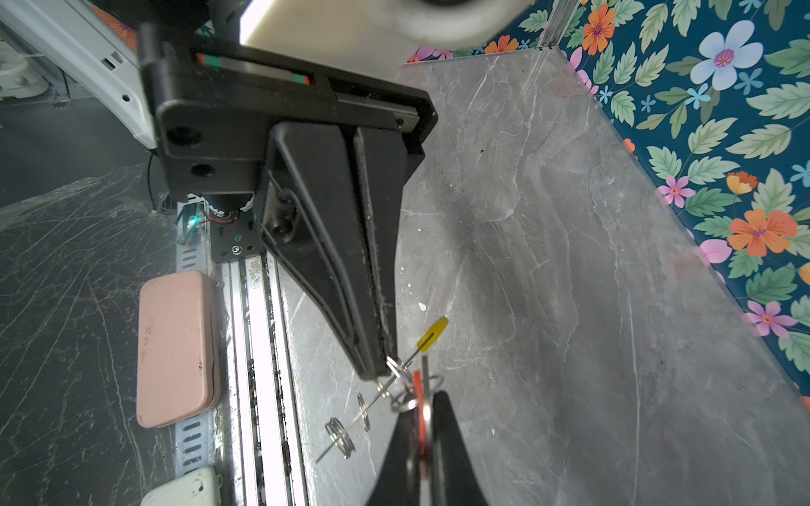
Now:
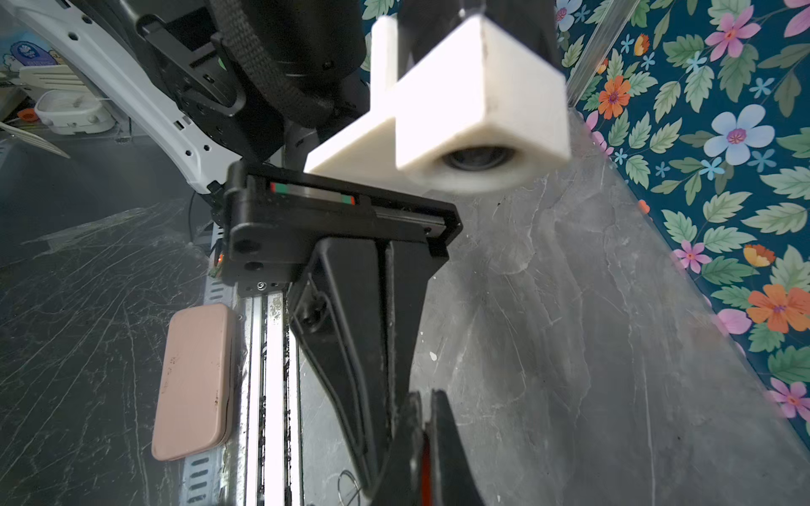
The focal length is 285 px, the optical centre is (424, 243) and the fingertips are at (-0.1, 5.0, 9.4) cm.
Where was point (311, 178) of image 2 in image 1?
[251, 52]
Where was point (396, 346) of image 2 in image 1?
[377, 240]
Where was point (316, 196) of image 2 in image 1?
[260, 73]
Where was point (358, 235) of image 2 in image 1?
[319, 119]
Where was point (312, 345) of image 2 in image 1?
[288, 255]
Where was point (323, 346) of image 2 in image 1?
[300, 255]
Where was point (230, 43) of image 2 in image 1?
out of view
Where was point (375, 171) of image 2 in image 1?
[329, 39]
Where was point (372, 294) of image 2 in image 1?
[344, 186]
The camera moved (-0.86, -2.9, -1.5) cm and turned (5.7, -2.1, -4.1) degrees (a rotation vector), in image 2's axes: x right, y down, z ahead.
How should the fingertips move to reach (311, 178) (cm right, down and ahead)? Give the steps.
Match in image 1: (251, 52)
Lens distortion: small
Without the rotation = (251, 52) rotated by (-5.7, 2.1, 4.1) degrees = (287, 84)
Parallax in y = 84 − 178 = -94 px
Pixels from centre = 84 − 243 = -159 px
Depth = (focal length × move down − pixels from centre × move ahead) ÷ parallax = (285 × (-2.9) − (-159) × (-1.5)) ÷ (-94) = (-826.5 − 238.5) ÷ (-94) = -1065 ÷ (-94) = 11.3 cm
Right of the camera ≈ -4.5 cm
Down from the camera ≈ -2.4 cm
From the fingertips = (right, down, depth) − fingertips = (-4.5, -2.4, 11.3) − (-0.1, 5.0, 9.4) = (-4.4, -7.4, 1.9) cm
Is that point where the fingertips would close? no
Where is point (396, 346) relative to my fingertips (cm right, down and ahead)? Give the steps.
Match in image 1: (377, 240)
Lens distortion: small
Without the rotation = (377, 240) rotated by (-5.7, 2.1, 4.1) degrees = (387, 265)
Parallax in y = 265 − 346 = -81 px
Pixels from centre = 265 − 243 = 22 px
Depth = (focal length × move down − pixels from centre × move ahead) ÷ parallax = (285 × (-2.9) − 22 × (-1.5)) ÷ (-81) = (-826.5 − (-33)) ÷ (-81) = -793.5 ÷ (-81) = 9.8 cm
Right of the camera ≈ -1.0 cm
Down from the camera ≈ 3.3 cm
From the fingertips = (right, down, depth) − fingertips = (-1.0, 3.3, 9.8) − (-0.1, 5.0, 9.4) = (-0.9, -1.7, 0.4) cm
Is that point where the fingertips would close? maybe
